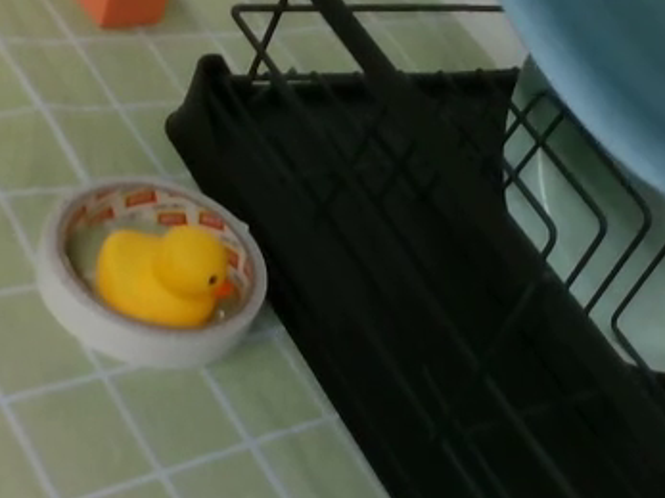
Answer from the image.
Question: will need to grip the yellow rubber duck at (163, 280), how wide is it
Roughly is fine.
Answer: 4 centimetres or so.

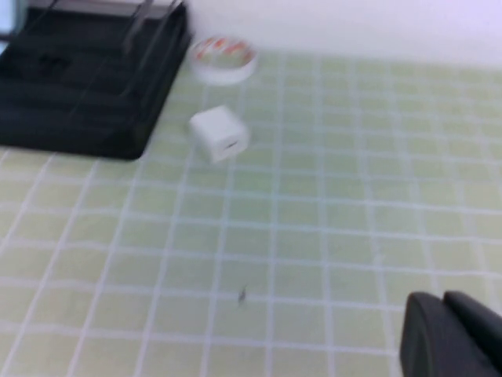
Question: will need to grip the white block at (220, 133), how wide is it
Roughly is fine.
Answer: 5 centimetres or so.

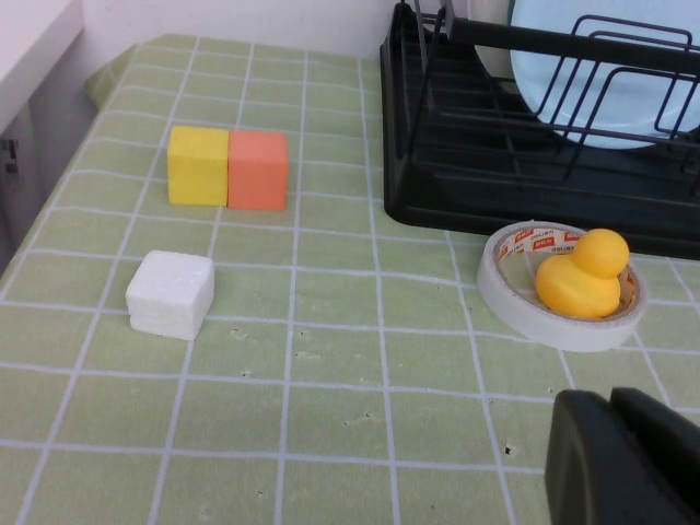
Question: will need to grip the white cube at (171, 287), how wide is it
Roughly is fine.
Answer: 4 centimetres or so.

